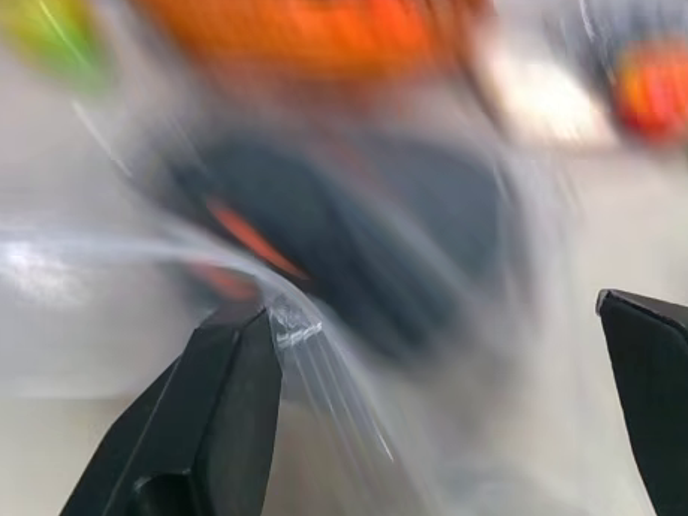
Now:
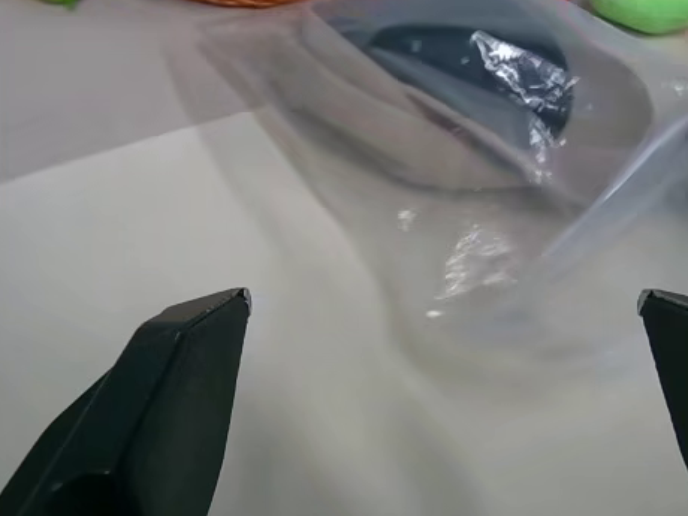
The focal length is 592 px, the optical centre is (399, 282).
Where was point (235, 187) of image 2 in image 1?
hidden
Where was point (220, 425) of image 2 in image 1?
on the gripper
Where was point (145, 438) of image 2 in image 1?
on the gripper
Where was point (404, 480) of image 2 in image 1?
out of view
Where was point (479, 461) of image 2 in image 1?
out of view
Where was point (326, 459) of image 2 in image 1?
out of view
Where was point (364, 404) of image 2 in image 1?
out of view
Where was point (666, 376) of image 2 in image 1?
on the gripper
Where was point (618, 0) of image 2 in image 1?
out of view
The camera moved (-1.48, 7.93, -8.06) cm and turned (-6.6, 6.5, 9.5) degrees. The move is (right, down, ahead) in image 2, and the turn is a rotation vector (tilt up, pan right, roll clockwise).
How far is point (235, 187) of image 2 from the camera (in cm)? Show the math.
In image 1: hidden, so can't triangulate
Estimated depth ≈ 30.5 cm
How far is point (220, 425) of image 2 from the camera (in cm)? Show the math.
In image 1: it moves with the camera, so can't triangulate
Estimated depth ≈ 8.7 cm
